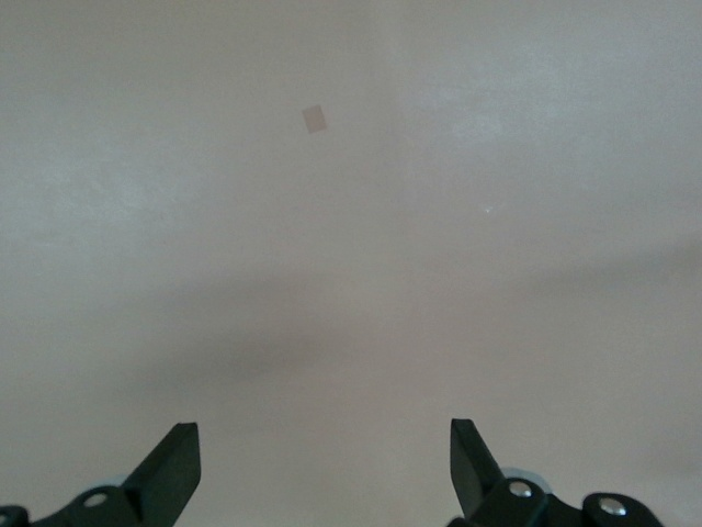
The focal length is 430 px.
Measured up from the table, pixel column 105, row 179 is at 0.0 cm.
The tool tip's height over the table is 39.8 cm.
